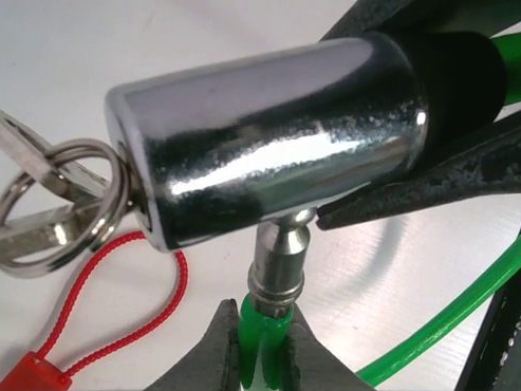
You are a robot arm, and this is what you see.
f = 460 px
> How wide is the chrome cylinder @ column 254, row 136, for grasping purposes? (in millimetres) Roughly is fine.
21 mm
> How far is the chrome cylinder @ column 254, row 136 from me, looking through this camera? (in millimetres) Roughly is fine.
56 mm
